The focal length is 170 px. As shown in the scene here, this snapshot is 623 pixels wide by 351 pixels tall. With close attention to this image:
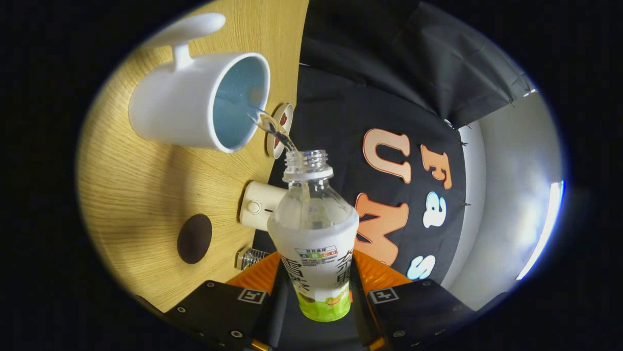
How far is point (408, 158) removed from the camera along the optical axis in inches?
32.48

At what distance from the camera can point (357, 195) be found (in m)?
0.697

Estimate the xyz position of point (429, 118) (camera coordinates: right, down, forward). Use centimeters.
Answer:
(90.1, -51.9, 98.6)

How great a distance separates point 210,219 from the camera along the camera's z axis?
0.262 metres

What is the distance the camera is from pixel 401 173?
772 millimetres

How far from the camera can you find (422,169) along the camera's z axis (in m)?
0.825

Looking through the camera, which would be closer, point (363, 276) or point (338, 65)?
point (363, 276)

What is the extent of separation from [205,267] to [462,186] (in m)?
1.573

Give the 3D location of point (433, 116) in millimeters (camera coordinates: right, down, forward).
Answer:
(989, -569, 1014)

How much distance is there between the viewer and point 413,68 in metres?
0.673

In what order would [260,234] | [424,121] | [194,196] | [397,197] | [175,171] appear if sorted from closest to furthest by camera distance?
[175,171]
[194,196]
[260,234]
[397,197]
[424,121]

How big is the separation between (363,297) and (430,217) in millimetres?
957

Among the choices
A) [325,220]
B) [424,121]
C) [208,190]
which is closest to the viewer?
[325,220]

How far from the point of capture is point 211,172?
242 millimetres

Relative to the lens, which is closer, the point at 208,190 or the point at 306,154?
the point at 306,154

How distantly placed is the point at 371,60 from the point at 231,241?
3.870 ft

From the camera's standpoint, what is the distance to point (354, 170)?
0.741m

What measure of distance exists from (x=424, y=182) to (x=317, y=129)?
2.265ft

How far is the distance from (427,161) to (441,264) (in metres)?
0.814

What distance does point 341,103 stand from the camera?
0.865 metres

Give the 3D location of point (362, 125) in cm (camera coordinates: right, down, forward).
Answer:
(27.2, -30.9, 84.0)

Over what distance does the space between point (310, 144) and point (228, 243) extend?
584mm

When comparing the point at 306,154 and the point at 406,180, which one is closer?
the point at 306,154
